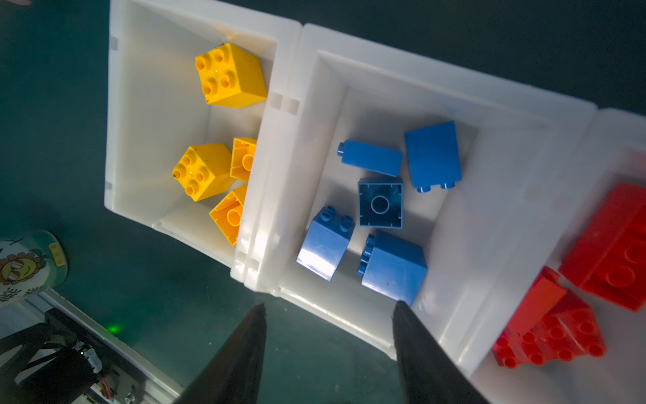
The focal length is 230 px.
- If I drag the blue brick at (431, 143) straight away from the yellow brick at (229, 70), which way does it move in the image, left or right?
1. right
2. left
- 1
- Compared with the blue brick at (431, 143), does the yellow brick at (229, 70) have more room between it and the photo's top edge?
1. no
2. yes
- 1
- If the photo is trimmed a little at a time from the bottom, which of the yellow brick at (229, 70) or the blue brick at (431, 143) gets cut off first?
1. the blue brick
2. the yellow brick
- 1
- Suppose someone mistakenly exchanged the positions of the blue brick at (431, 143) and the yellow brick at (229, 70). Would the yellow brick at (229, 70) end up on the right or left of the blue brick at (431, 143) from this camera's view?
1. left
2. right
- 2
